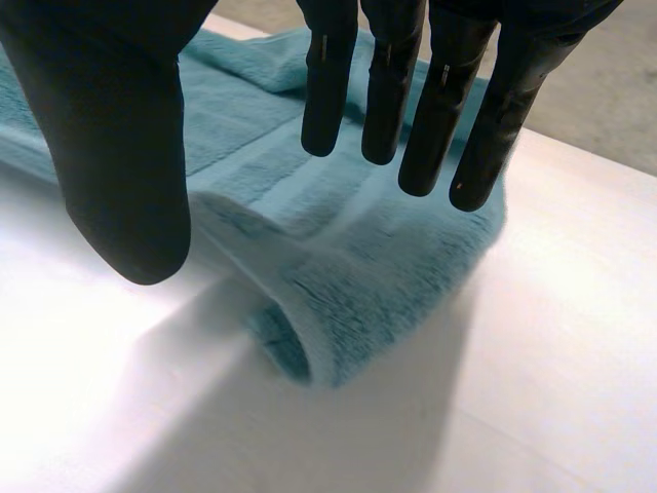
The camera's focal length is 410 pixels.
(1) I'd like the distance from the camera to the surface at (208, 433). (in millimetres) Answer in a sentence.
Solution: I'd estimate 203mm.
(2) I'd like the distance from the camera to the surface at (93, 301). (in millimetres) Answer in a sentence.
Solution: I'd estimate 238mm.
(3) I'd like the distance from the camera to the surface at (587, 61). (in millimetres) Answer in a sentence.
Solution: I'd estimate 512mm.
(4) I'd like the distance from the camera to the surface at (580, 299). (in millimetres) Answer in a sentence.
Solution: I'd estimate 319mm.
(5) I'd like the distance from the camera to the surface at (556, 91). (in millimetres) Answer in a sentence.
Solution: I'd estimate 540mm.
